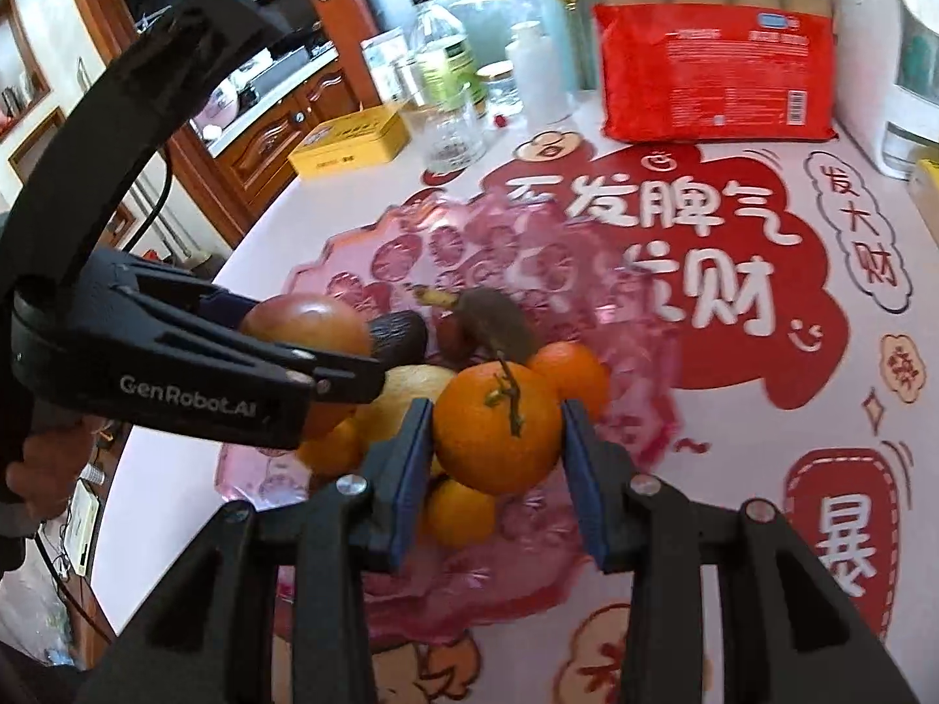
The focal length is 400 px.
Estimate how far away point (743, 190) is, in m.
0.31
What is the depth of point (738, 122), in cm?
32.9
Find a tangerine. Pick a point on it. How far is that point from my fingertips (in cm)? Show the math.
Where the fingertips would meet: pixel (499, 414), depth ≈ 12.9 cm
Tangerine: pixel (498, 428), depth ≈ 10.1 cm
Forward = object depth − fingertip depth = 10.1 − 12.9 = -2.8 cm
Right of the fingertips ≈ 0.0 cm
Down from the fingertips ≈ -0.4 cm
Total distance = √(forward² + right² + down²) = √((-2.8)² + 0.0² + (-0.4)²) = 2.8 cm
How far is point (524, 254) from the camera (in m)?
0.26
